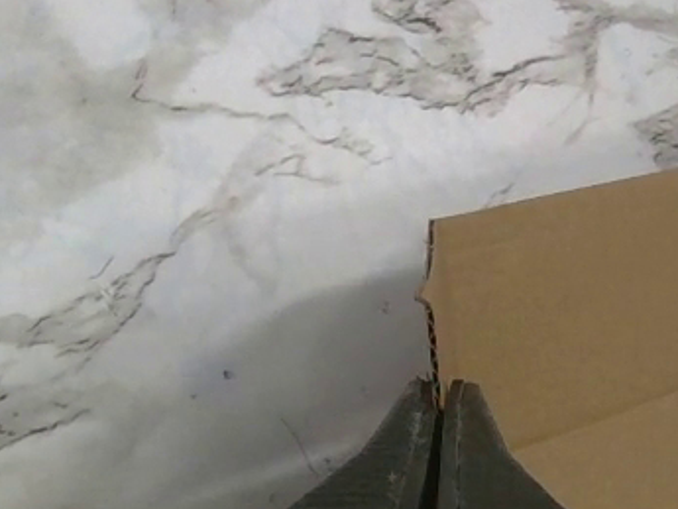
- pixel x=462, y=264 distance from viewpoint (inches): 7.2
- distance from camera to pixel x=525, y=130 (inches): 9.9
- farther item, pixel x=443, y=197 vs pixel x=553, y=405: pixel x=443, y=197
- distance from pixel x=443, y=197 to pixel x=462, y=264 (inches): 2.3
